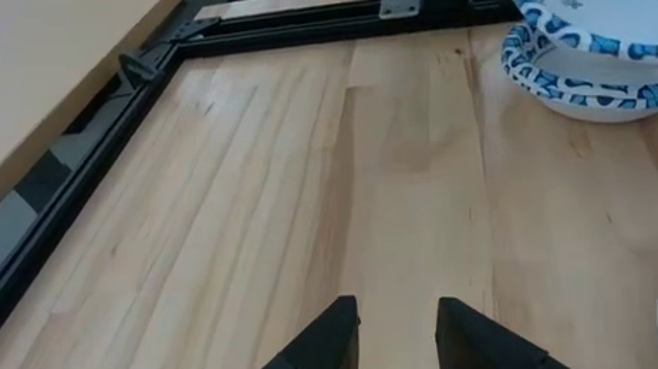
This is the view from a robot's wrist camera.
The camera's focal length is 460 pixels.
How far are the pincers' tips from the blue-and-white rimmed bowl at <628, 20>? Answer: 16.2 in
